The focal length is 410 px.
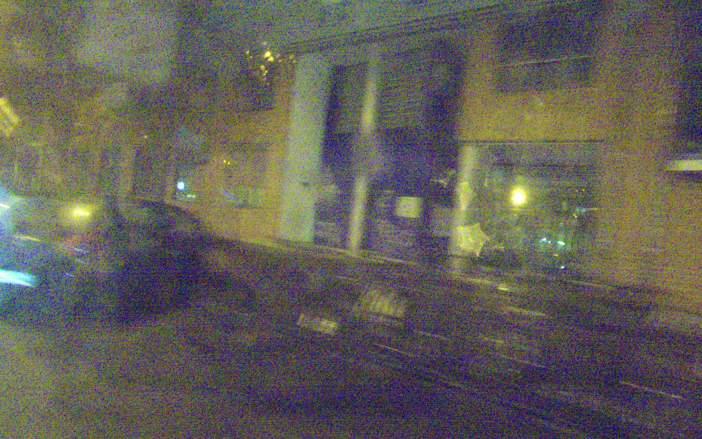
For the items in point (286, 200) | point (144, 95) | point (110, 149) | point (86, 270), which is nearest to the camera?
point (144, 95)

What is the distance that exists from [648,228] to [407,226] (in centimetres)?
624

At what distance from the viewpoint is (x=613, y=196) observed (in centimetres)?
923

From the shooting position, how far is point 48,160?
27931mm

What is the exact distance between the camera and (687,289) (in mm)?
8384

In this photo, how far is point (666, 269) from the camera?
8.60 meters

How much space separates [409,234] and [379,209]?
153cm

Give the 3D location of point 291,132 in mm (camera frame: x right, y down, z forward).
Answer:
(-2199, -3140, 15652)

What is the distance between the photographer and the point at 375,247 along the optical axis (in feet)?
44.9

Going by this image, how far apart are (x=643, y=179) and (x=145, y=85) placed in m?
9.97

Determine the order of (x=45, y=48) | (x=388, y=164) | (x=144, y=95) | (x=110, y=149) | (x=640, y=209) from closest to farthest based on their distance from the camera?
(x=45, y=48), (x=144, y=95), (x=640, y=209), (x=388, y=164), (x=110, y=149)

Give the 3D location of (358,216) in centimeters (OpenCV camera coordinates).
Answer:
(27, -11, 1362)

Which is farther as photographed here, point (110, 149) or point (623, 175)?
point (110, 149)

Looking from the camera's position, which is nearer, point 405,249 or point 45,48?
point 45,48

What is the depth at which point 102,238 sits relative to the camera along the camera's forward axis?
471 centimetres

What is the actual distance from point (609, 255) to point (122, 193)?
72.4 feet

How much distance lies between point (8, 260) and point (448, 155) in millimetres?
11257

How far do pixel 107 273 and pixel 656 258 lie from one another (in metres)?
10.3

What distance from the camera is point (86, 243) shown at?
15.2ft

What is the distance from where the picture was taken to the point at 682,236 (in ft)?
27.9

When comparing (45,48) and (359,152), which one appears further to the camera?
(359,152)

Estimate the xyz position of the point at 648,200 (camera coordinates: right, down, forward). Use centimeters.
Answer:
(667, -42, 890)

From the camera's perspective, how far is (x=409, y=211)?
1277cm
